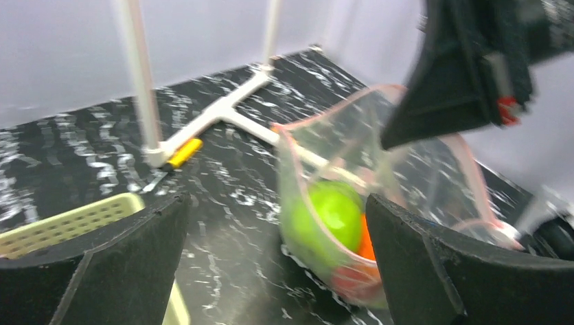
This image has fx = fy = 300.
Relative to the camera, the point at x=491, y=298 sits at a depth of 6.2 centimetres.
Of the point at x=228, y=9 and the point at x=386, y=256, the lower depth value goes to the point at x=386, y=256.
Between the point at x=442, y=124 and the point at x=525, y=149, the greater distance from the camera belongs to the point at x=525, y=149.
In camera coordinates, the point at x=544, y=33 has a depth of 17.2 centimetres.
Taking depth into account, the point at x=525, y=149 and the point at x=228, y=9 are 77.3 centimetres apart.
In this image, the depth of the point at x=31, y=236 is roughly 35.3 centimetres.
